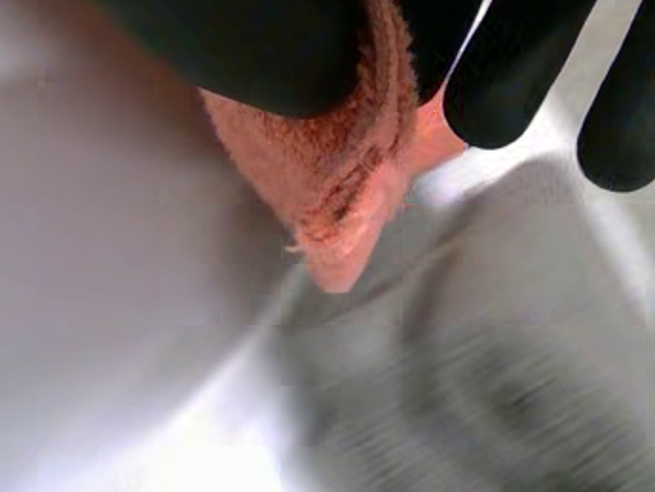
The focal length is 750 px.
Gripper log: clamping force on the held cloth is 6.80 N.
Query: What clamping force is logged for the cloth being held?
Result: 6.80 N
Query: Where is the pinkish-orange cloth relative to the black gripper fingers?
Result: held between them
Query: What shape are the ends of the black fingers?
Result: rounded
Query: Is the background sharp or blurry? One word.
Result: Blurry
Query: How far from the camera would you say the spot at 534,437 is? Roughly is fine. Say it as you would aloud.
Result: twenty centimetres
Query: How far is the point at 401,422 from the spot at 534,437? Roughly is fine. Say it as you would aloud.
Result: four centimetres
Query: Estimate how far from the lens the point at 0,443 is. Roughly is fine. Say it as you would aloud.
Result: sixteen centimetres
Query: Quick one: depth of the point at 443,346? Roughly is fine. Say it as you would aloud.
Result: twenty centimetres
